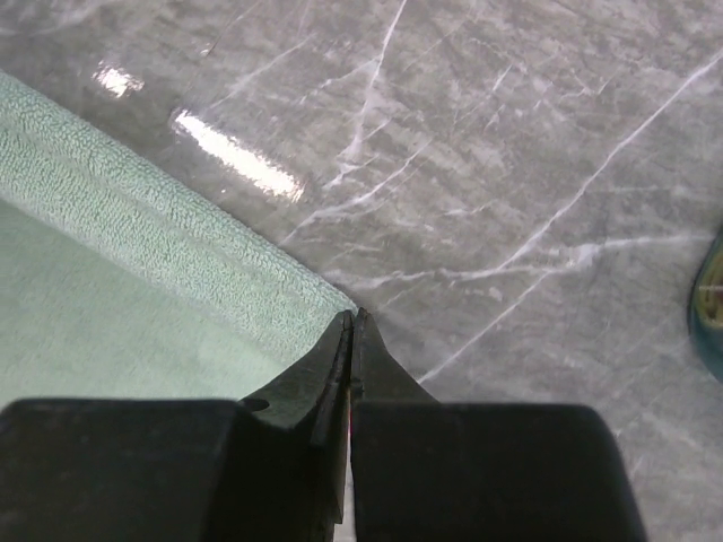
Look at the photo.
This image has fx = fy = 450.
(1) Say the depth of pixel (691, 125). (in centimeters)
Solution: 24.9
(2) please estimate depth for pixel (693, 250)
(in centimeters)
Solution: 25.2
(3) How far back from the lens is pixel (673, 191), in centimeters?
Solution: 24.9
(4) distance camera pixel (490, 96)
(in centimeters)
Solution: 24.0
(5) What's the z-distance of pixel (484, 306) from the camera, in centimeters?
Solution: 24.5
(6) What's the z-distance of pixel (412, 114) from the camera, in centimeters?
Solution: 23.8
